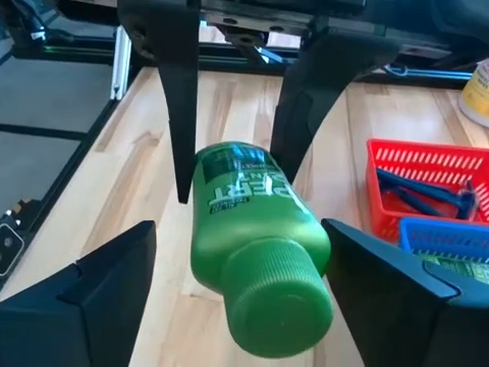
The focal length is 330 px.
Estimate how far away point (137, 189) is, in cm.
43.1
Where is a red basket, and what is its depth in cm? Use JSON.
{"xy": [442, 166], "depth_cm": 40.0}
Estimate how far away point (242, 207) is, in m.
0.089
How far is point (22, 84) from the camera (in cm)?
221.3
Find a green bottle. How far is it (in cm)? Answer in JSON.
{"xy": [261, 244], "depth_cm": 8.0}
